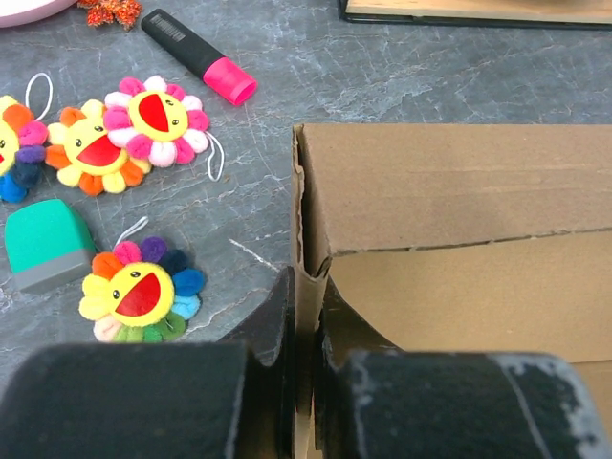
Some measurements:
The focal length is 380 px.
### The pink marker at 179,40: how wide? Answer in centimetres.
2.6 cm

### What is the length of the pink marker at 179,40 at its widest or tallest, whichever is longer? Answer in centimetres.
10.7 cm

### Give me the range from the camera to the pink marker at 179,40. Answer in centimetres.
28.8 cm

